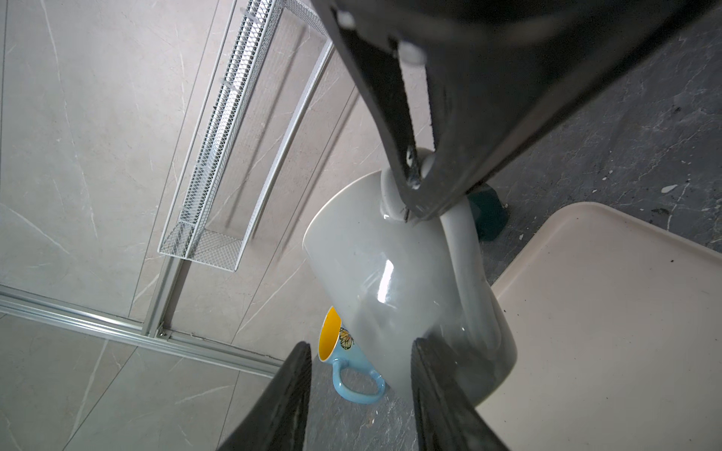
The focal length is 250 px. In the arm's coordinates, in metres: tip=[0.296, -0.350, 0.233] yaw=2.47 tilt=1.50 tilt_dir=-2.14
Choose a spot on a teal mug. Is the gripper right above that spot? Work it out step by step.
Teal mug: at (339, 353)
Spot straight below the gripper: below the image
Offset right in the image ≈ -0.248 m
Offset up in the image ≈ 0.154 m
Image right, in the arm's axes = (cos(yaw), sin(yaw)) = (cos(2.47), sin(2.47)) = (-0.783, 0.622)
Image up, in the arm's axes = (-sin(yaw), cos(yaw)) = (-0.622, -0.783)
Move = offset right * image right + offset up * image up = -0.248 * (-0.783, 0.622) + 0.154 * (-0.622, -0.783) = (0.098, -0.275) m
Goal = tip + move = (0.296, -0.350) + (0.098, -0.275) = (0.394, -0.625) m
Distance to move = sqrt(0.098^2 + (-0.275)^2) = 0.292 m
Lined up (within 0.02 m)? 0.292 >= 0.02, so no
